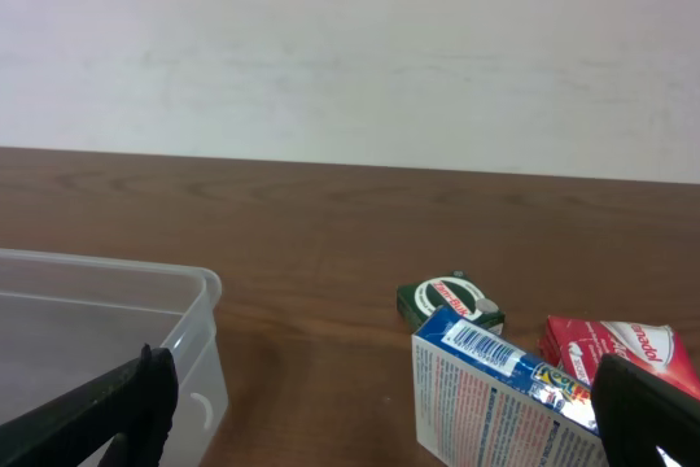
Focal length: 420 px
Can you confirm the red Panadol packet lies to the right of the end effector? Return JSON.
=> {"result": true}
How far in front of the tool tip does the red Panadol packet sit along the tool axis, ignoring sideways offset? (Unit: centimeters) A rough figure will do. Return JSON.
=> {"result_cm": 15}
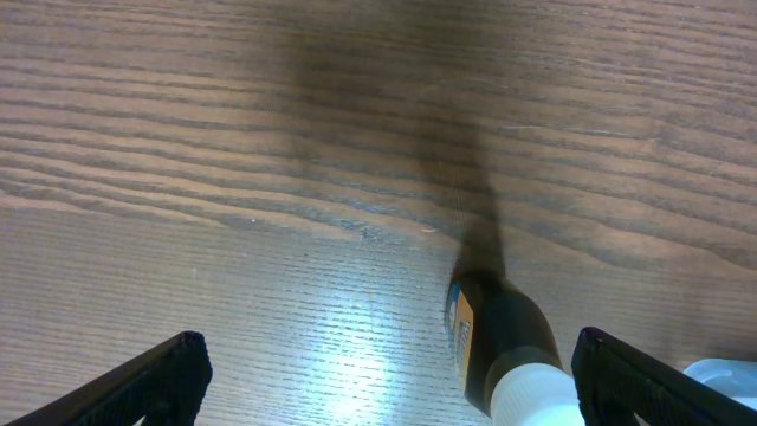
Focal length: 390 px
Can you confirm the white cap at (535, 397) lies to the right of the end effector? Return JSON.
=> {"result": true}
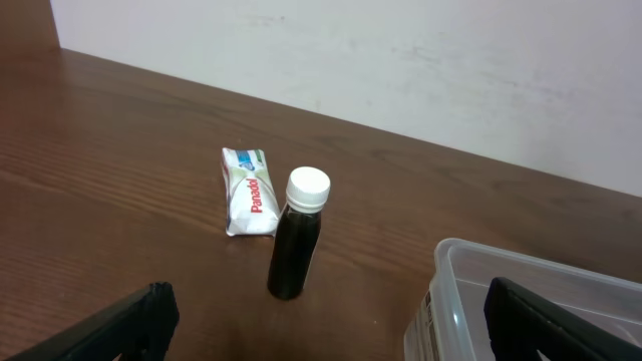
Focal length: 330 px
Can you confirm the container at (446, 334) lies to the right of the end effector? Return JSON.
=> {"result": true}
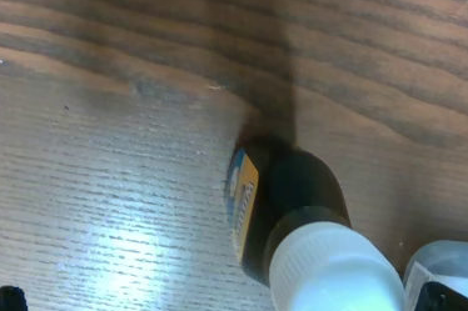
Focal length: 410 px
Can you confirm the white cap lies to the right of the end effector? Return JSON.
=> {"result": true}
